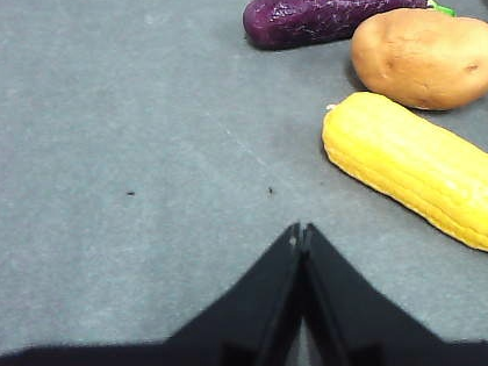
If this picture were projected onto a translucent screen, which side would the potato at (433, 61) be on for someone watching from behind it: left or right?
Left
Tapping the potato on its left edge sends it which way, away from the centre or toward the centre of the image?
Away from the centre
